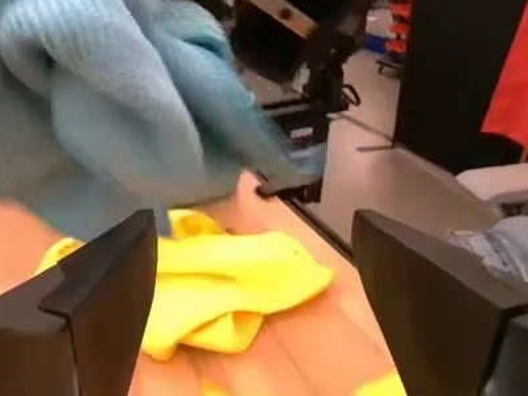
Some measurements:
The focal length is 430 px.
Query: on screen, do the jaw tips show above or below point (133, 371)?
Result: Above.
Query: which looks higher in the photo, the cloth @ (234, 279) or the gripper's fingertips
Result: The gripper's fingertips.
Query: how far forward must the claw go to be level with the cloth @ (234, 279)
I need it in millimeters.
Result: Approximately 217 millimeters.
